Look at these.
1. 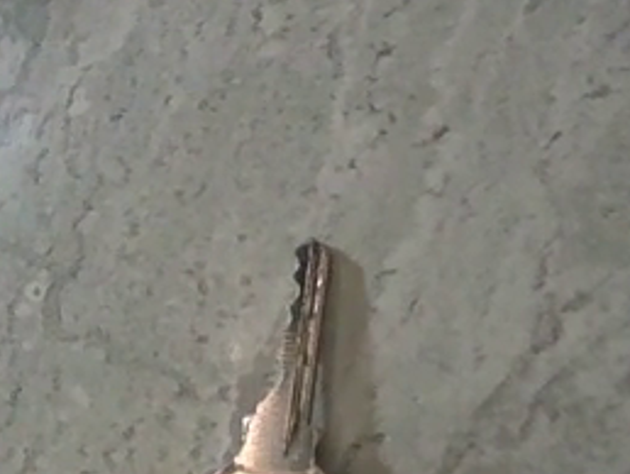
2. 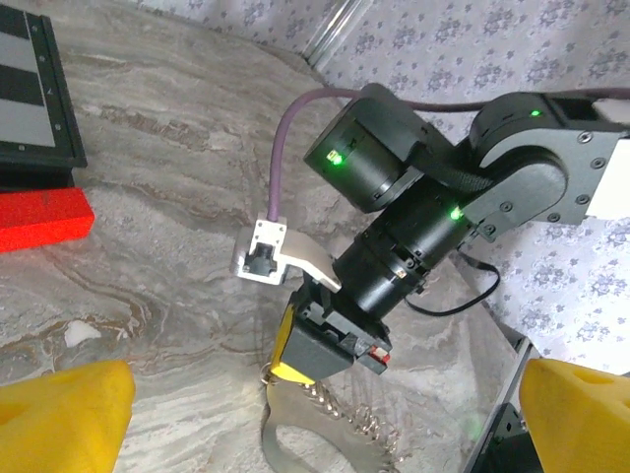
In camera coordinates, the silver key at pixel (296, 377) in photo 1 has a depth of 10.9 cm.
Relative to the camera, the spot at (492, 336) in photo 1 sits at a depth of 10.3 cm.
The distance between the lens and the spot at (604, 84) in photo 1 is 10.8 cm.
